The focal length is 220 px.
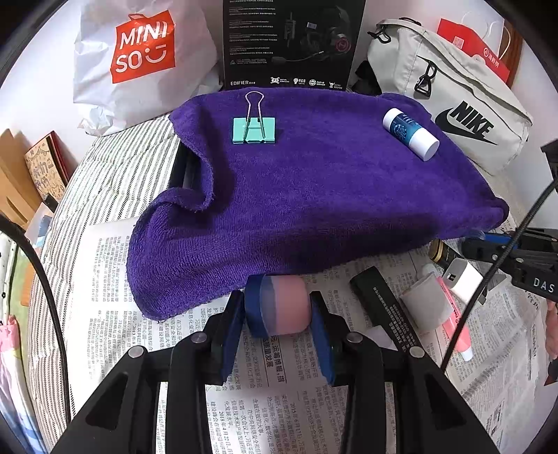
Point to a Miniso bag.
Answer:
(139, 52)

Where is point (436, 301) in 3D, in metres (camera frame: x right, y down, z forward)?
(0.100, 0.036, 0.102)

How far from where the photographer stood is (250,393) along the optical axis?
97 millimetres

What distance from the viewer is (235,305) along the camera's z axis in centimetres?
9.9

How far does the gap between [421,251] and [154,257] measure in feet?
0.627

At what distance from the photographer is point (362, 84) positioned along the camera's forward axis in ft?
1.021

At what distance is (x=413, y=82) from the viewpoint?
21.4 centimetres

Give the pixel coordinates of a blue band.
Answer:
(256,306)

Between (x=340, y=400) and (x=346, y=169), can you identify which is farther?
(x=346, y=169)

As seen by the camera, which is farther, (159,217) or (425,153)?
(425,153)

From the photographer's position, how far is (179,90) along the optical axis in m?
0.219

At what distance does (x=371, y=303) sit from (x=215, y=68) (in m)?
0.367

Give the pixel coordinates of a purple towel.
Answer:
(314, 195)

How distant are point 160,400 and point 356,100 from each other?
1.188ft

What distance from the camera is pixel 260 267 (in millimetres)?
117

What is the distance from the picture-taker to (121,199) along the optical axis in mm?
166

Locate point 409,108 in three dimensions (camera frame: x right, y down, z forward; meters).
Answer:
(0.203, -0.204, 0.232)

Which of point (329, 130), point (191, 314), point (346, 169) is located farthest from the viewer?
point (329, 130)

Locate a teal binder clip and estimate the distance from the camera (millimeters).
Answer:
[254, 130], 189 millimeters

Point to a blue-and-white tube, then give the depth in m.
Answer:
(412, 134), 0.198 m

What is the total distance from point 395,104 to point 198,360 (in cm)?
36.0

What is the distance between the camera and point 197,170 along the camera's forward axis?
14.0 cm
